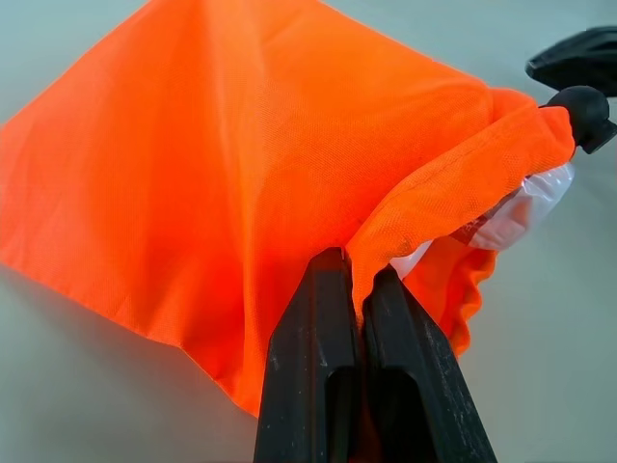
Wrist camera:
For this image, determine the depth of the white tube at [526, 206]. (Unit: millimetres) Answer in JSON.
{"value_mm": 97}
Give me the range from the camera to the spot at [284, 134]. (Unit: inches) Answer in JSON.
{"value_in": 4.1}
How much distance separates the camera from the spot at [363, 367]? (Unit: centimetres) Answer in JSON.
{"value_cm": 6.4}
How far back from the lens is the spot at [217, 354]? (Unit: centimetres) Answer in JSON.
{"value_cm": 9.8}
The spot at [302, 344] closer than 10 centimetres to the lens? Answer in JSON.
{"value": true}
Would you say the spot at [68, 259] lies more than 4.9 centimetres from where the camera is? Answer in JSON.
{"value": true}
